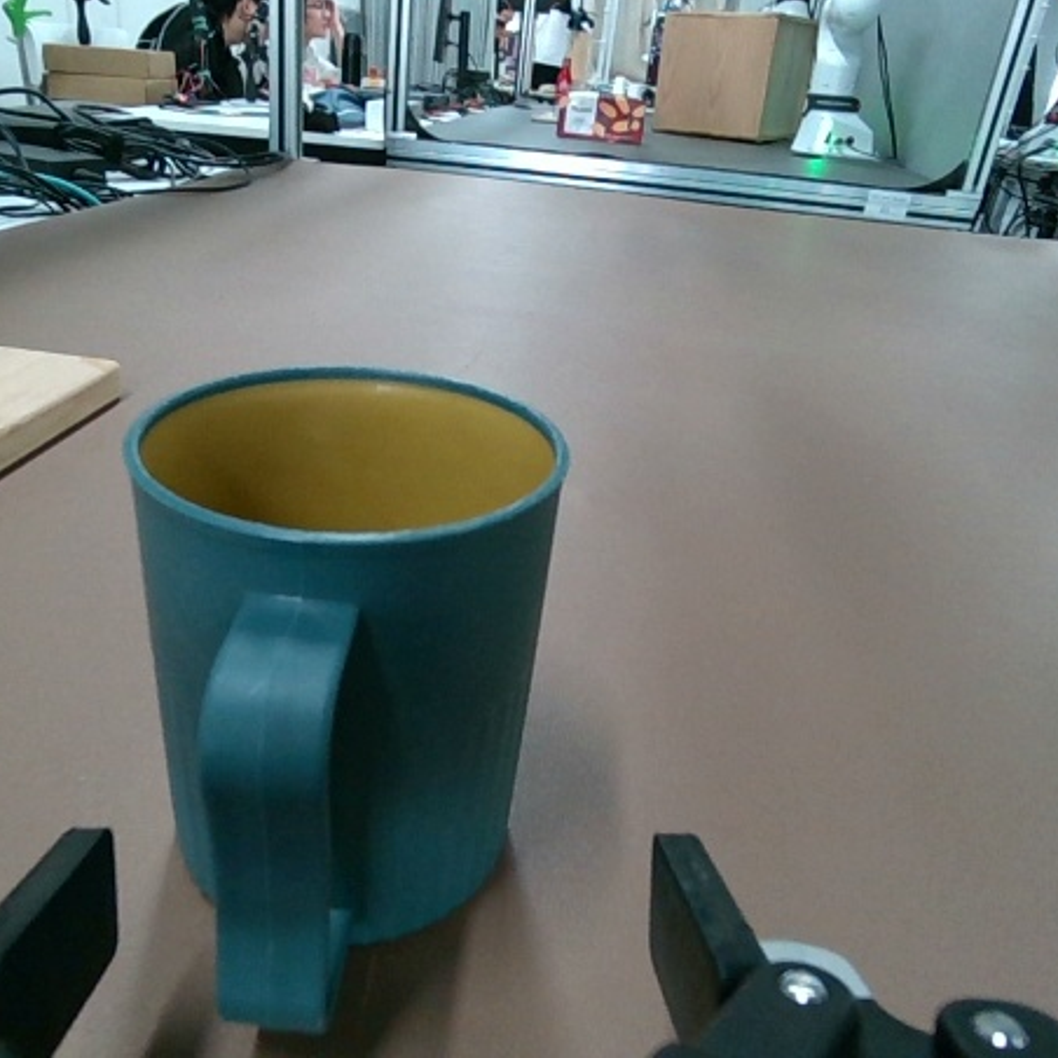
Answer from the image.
Query: Does the cup @ (263, 532) measure wider than 30 mm?
Result: Yep.
Query: With the wrist camera held in place, toward which side should the handle @ (279, 670) be moved to centre it horizontally in the image?
Result: Right.
Query: To move the handle @ (279, 670) onto the spot where the cup @ (263, 532) is, which way and how far in camera left/right, up/down and forward/back?
Result: Left by 5 mm, up by 19 mm, forward by 12 mm.
